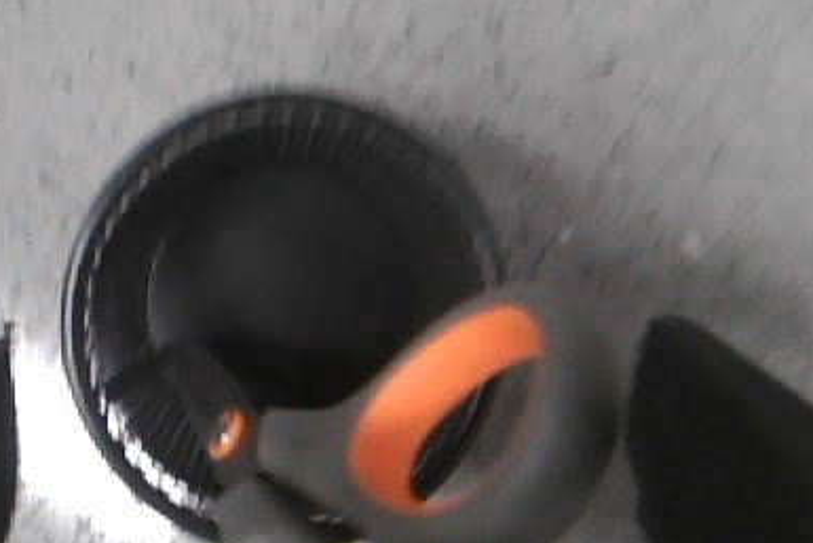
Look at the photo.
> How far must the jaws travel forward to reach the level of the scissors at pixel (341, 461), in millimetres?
16 millimetres
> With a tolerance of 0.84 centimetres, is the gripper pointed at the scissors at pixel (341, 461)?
no
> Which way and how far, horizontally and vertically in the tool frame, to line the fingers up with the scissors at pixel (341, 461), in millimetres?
1 millimetre right, 20 millimetres down
